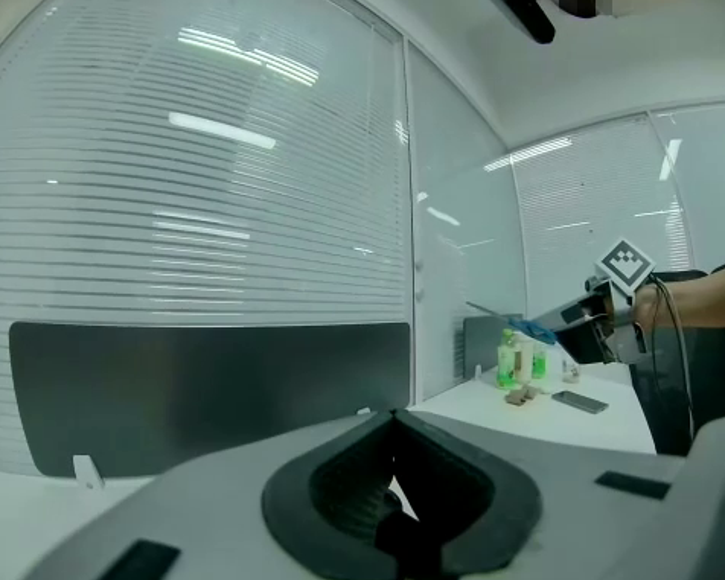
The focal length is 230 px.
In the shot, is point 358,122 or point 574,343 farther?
point 358,122

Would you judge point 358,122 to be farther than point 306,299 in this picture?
Yes

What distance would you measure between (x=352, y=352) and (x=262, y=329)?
196 millimetres

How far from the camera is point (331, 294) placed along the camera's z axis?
0.519 metres

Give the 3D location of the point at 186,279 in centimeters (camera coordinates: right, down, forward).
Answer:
(-30.1, -2.0, 34.9)

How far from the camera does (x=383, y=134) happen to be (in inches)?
26.06

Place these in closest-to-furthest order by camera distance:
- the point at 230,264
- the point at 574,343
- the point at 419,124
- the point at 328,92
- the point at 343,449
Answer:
the point at 343,449, the point at 574,343, the point at 230,264, the point at 328,92, the point at 419,124

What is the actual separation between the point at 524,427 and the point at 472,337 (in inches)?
16.80

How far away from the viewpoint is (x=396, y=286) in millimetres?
640

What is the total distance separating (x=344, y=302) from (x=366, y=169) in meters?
0.378

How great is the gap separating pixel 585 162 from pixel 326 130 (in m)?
1.827

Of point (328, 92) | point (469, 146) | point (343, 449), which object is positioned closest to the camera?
point (343, 449)

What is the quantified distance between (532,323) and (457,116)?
50.60 inches

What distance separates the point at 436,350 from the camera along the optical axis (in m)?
0.719

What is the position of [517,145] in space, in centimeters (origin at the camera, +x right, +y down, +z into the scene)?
(123.9, -122.2, 147.1)

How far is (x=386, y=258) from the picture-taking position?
2.052 ft

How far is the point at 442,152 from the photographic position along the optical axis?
859 mm

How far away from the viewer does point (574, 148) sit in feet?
3.701

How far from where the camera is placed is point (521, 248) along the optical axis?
143.8cm

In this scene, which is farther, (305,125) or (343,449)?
(305,125)

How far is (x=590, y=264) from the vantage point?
1.094 meters

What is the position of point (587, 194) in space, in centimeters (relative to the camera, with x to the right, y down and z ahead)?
(153.1, -69.6, 109.6)

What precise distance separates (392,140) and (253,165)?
0.470m
